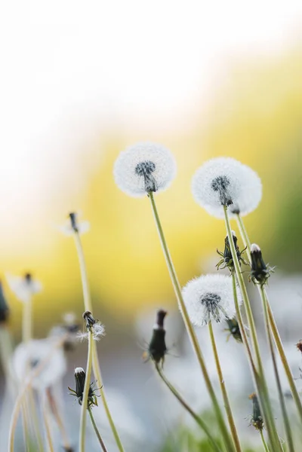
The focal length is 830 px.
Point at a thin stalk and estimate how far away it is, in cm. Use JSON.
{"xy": [58, 419], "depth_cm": 78.3}
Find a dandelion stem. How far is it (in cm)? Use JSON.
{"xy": [94, 346], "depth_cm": 62.4}
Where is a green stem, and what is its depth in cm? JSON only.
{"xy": [191, 328], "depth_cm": 55.7}
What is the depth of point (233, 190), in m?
0.622
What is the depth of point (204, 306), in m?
0.642
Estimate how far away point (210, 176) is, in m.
0.639
